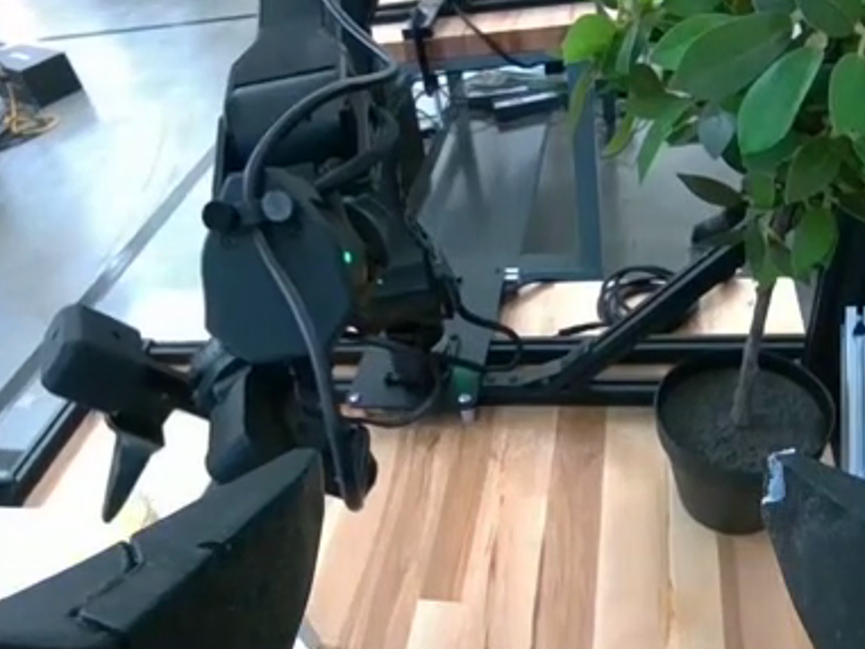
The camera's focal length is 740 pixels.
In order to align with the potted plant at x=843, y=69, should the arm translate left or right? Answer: right
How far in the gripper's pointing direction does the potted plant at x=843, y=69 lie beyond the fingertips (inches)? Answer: 8.1 inches
